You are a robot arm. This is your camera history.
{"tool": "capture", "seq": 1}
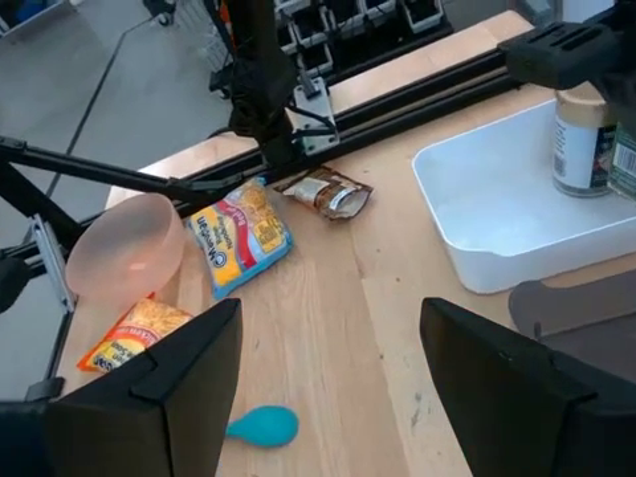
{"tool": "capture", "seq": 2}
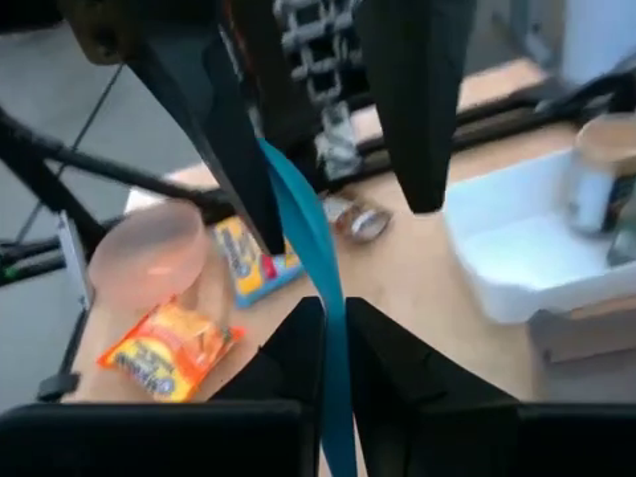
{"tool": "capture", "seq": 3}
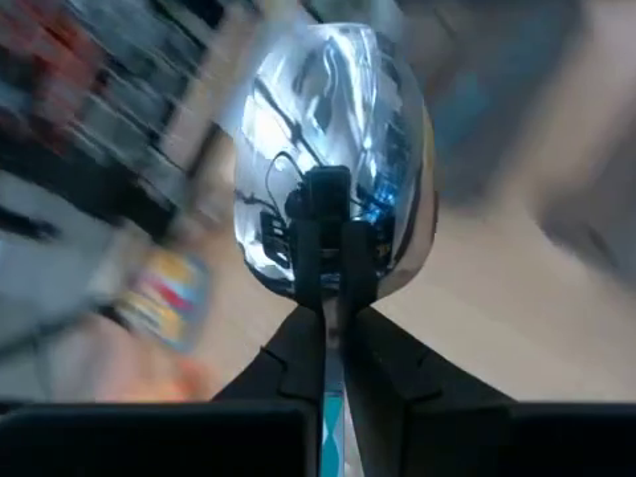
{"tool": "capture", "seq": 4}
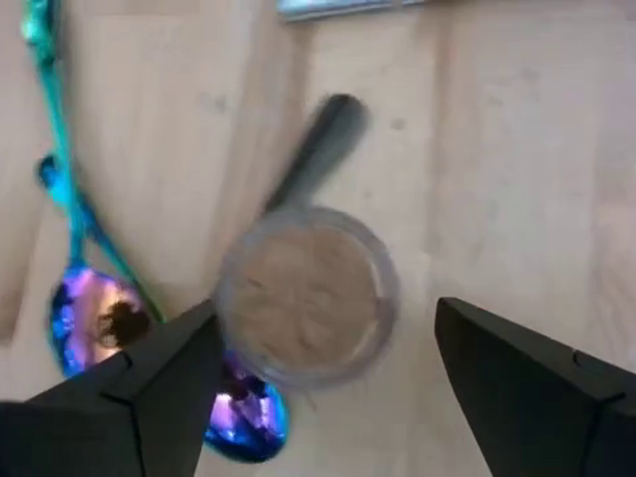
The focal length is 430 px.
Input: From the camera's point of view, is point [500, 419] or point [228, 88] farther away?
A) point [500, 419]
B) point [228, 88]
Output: B
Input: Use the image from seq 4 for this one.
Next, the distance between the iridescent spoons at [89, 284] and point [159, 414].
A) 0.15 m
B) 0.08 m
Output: B
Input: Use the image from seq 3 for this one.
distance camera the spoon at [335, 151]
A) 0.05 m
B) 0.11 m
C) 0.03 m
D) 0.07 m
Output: B
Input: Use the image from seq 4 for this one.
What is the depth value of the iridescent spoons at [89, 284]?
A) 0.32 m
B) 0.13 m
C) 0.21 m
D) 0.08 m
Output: B
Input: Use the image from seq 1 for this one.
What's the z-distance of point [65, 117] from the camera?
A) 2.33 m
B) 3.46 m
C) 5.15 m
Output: B
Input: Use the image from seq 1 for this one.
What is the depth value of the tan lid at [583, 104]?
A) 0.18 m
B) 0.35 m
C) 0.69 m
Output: B
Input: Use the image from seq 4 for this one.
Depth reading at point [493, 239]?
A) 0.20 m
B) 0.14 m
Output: B
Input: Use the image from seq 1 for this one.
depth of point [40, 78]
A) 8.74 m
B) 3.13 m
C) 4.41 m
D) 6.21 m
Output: C
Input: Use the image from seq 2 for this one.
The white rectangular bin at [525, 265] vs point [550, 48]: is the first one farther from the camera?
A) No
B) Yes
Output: A
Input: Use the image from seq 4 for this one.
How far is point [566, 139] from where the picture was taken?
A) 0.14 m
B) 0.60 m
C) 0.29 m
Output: A
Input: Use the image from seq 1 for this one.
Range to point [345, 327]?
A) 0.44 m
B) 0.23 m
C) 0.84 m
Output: A
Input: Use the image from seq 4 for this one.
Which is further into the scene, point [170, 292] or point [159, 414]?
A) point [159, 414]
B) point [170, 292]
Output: B
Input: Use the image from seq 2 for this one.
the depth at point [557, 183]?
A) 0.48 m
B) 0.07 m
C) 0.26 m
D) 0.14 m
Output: A
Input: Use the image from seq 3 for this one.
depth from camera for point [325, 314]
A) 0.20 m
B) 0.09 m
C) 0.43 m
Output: B
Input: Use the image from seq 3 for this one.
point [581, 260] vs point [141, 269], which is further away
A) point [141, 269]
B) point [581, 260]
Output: A
